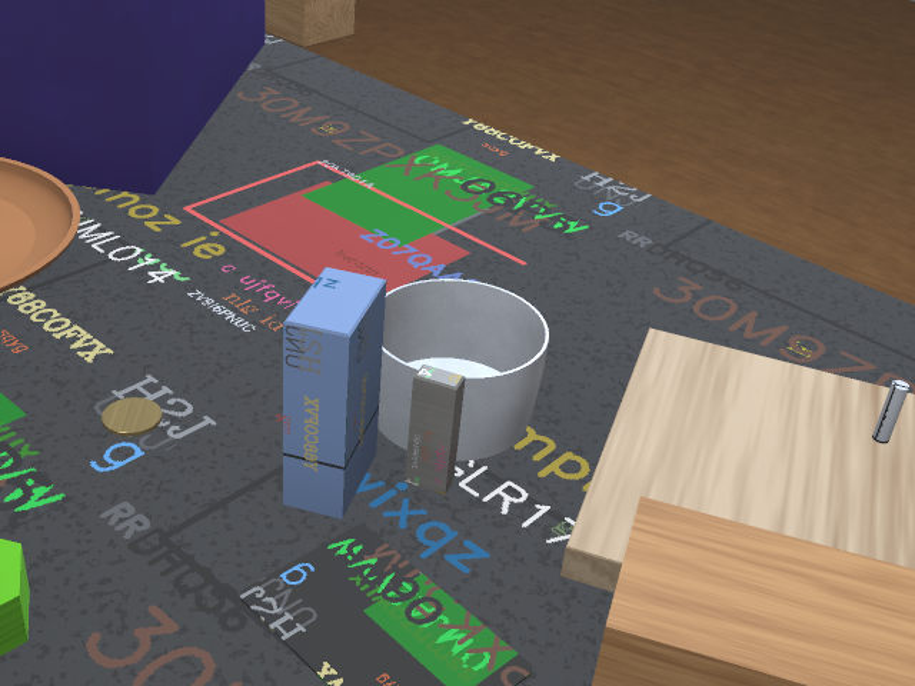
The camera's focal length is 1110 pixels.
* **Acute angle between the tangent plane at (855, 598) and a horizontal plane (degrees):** 0
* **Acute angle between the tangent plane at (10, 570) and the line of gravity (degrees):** 90
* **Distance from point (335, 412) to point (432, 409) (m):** 0.039
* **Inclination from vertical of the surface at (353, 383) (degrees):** 0
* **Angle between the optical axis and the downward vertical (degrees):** 57
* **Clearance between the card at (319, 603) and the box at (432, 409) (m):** 0.029
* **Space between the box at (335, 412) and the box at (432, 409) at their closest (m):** 0.015
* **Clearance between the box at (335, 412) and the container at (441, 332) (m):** 0.008
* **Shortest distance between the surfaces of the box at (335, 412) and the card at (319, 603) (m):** 0.006
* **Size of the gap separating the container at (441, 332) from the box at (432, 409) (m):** 0.006
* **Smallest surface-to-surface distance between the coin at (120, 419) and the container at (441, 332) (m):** 0.082
